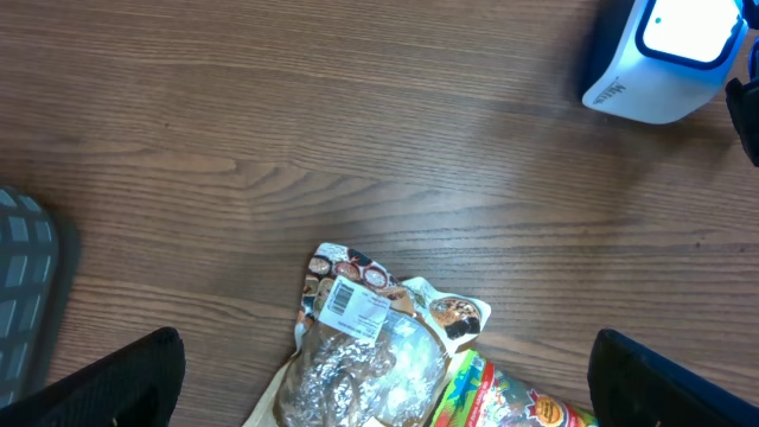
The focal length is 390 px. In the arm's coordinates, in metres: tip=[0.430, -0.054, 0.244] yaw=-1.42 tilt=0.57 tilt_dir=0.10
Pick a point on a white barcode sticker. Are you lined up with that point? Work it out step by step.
White barcode sticker: at (354, 312)
Going straight down, the gripper lands at: (372, 285)
Gap right in the picture ≈ -0.014 m
Gap up in the picture ≈ -0.021 m
Picture right, in the arm's axes = (cos(yaw), sin(yaw)) = (cos(-1.42), sin(-1.42)) = (0.150, -0.989)
Picture up, in the arm's axes = (-sin(yaw), cos(yaw)) = (0.989, 0.150)
Move = gap right × picture right + gap up × picture up = -0.014 × (0.150, -0.989) + (-0.021) × (0.989, 0.150) = (-0.023, 0.011) m
Goal = tip + move = (0.430, -0.054) + (-0.023, 0.011) = (0.407, -0.043) m
Distance to move = √((-0.023)² + 0.011²) = 0.025 m
Lined up (within 0.02 m)? 0.025 ≥ 0.02, so no
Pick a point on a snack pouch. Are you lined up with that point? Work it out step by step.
Snack pouch: at (386, 331)
Going straight down, the gripper lands at: (372, 285)
Gap right in the picture ≈ 0.011 m
Gap up in the picture ≈ -0.035 m
Picture right, in the arm's axes = (cos(yaw), sin(yaw)) = (cos(-1.42), sin(-1.42)) = (0.150, -0.989)
Picture up, in the arm's axes = (-sin(yaw), cos(yaw)) = (0.989, 0.150)
Move = gap right × picture right + gap up × picture up = 0.011 × (0.150, -0.989) + (-0.035) × (0.989, 0.150) = (-0.033, -0.016) m
Goal = tip + move = (0.430, -0.054) + (-0.033, -0.016) = (0.397, -0.070) m
Distance to move = √((-0.033)² + (-0.016)²) = 0.037 m
Lined up (within 0.02 m)? 0.037 ≥ 0.02, so no
